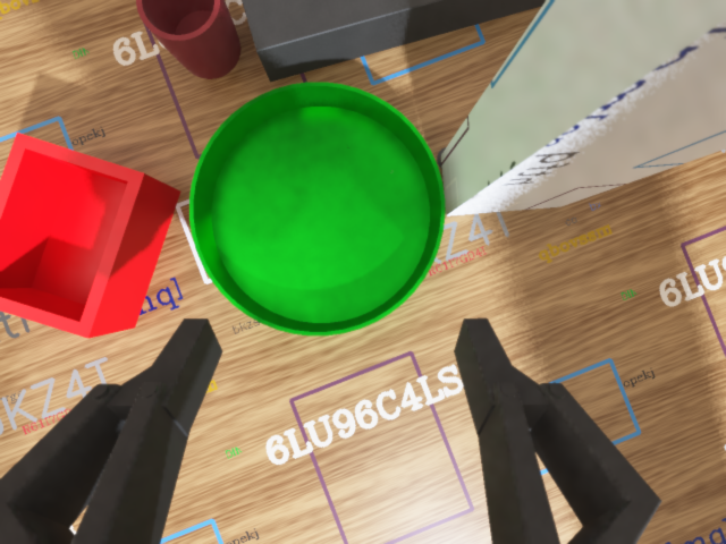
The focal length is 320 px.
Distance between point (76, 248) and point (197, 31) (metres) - 0.127 m
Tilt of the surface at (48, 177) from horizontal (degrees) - 90°
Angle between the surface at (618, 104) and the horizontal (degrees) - 90°
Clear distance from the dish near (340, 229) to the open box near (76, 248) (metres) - 0.016 m
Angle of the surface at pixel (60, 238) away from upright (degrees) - 90°
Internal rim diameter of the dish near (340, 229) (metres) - 0.123 m
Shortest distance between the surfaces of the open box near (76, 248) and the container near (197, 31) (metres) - 0.062 m
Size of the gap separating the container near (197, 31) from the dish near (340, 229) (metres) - 0.030 m
